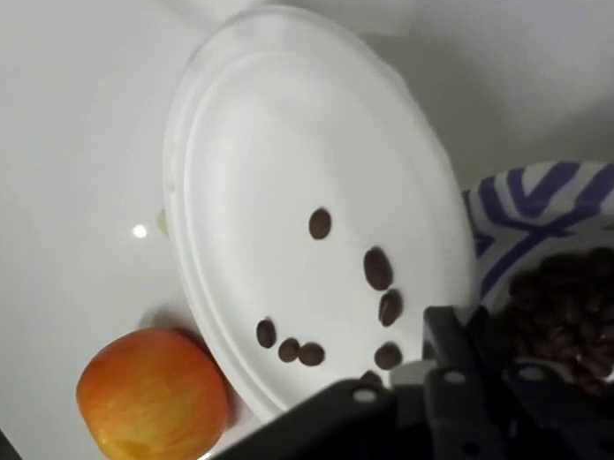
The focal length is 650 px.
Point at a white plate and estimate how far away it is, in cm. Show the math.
Pixel: (297, 133)
Edges: (231, 21), (375, 369)
Size in pixels = sqrt((375 - 231)^2 + (369 - 21)^2) = 377 px
True size: about 11.7 cm
Distance from the camera = focal length * true size / size in pixels = 650 * 11.7 / 377 = 20.2 cm
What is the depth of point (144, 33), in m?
0.259
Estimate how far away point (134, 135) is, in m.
0.294
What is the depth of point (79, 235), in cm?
37.2
